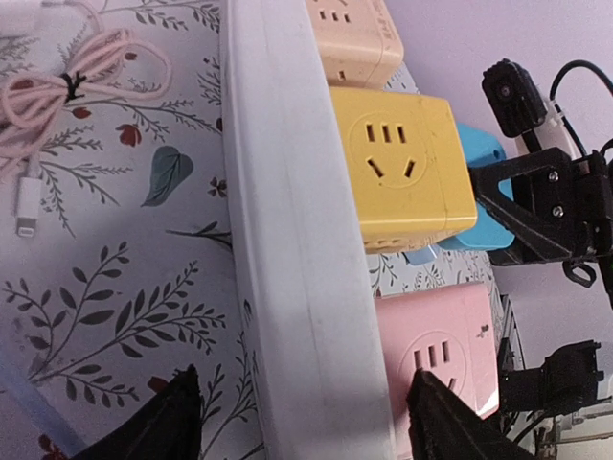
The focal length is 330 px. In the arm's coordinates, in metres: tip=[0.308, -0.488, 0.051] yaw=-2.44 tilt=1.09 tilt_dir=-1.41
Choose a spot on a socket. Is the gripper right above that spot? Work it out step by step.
Socket: at (356, 34)
Spot straight below the gripper: (304, 390)
Error right in the picture ~ 0.002 m
Error up in the picture ~ 0.145 m
Picture right, in the arm's axes = (cos(yaw), sin(yaw)) = (cos(-2.44), sin(-2.44)) = (-0.764, -0.645)
Picture up, in the arm's axes = (-sin(yaw), cos(yaw)) = (0.645, -0.764)
Move = error right * picture right + error up * picture up = 0.002 * (-0.764, -0.645) + 0.145 * (0.645, -0.764) = (0.092, -0.112) m
Target = tip + move = (0.308, -0.488) + (0.092, -0.112) = (0.400, -0.600) m
Length of the move = sqrt(0.092**2 + (-0.112)**2) = 0.145 m
Lined up (within 0.02 m)? 0.145 >= 0.02, so no
